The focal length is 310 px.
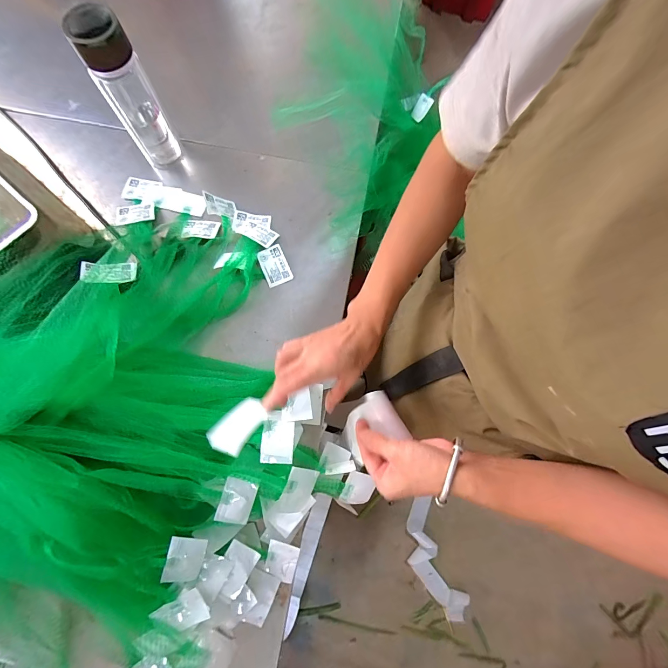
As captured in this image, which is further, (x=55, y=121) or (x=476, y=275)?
(x=55, y=121)

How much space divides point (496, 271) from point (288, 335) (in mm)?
323

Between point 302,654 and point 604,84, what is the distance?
5.009 feet

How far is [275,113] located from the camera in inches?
20.98

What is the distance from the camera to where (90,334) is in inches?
14.06

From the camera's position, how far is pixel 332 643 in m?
1.060

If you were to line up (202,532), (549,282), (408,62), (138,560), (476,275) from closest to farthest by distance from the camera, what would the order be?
(549,282) → (476,275) → (138,560) → (202,532) → (408,62)

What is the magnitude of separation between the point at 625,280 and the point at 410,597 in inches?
52.66

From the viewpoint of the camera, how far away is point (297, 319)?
1.635ft

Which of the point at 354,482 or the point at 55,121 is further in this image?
the point at 55,121

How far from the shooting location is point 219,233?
0.517 meters

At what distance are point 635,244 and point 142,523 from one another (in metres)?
0.485

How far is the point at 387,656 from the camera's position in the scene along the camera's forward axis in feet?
3.441

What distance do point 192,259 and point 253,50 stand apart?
1.489 feet

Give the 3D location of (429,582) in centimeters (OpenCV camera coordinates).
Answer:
(33.1, 87.0, 107.9)

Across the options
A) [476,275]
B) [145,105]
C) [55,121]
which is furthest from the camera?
[55,121]

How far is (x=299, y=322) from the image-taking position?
498 millimetres

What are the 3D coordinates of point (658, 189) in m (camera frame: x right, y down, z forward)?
(0.145, -0.065, 0.145)

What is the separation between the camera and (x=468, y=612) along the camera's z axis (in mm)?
1073

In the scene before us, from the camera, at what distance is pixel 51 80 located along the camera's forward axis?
57.8 cm

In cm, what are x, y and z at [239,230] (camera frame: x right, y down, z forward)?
(-15.6, -16.9, 51.1)

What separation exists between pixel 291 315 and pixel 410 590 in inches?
45.86

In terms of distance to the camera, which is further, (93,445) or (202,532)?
(202,532)
